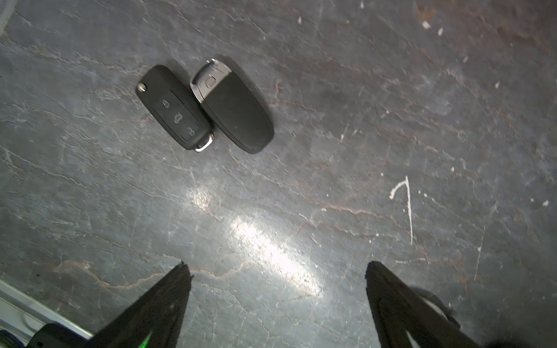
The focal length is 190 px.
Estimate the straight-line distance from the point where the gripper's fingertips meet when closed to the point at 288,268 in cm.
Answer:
12.0

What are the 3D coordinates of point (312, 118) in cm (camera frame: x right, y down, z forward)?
(3.1, -4.2, 17.8)

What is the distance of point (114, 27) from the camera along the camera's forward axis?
0.160 m

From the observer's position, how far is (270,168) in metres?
0.185

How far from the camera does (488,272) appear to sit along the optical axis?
21.5 cm

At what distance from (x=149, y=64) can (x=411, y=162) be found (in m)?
0.252

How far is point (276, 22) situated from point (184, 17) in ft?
0.251

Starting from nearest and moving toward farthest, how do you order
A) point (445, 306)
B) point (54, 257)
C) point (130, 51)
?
1. point (130, 51)
2. point (54, 257)
3. point (445, 306)

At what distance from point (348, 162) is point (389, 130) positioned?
0.047 m

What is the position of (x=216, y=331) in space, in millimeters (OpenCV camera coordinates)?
(-68, 170, 215)

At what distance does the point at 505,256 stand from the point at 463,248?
51 mm

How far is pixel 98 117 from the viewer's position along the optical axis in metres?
0.171

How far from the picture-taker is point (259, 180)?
18.7cm

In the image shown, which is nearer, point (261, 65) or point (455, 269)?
point (261, 65)

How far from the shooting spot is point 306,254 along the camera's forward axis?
0.203m

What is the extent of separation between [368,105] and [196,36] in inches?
6.29

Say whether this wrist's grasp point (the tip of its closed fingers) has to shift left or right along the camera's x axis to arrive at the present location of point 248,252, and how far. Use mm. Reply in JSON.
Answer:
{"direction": "left", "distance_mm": 30}

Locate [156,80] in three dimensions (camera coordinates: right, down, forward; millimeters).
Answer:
(-95, -63, 153)

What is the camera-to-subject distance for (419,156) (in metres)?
0.188

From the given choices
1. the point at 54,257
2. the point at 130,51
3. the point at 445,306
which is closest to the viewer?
the point at 130,51

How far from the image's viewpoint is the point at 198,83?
0.158 m

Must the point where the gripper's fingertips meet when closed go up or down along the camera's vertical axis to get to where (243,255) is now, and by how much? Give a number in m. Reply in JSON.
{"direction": "down", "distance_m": 0.034}

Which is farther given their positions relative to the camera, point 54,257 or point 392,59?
point 54,257

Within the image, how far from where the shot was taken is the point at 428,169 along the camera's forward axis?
191 millimetres

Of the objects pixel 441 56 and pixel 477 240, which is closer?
pixel 441 56

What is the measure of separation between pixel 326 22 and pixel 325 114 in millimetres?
71

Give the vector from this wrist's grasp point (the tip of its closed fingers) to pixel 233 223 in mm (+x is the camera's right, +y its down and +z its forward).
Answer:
(-44, 2, 98)
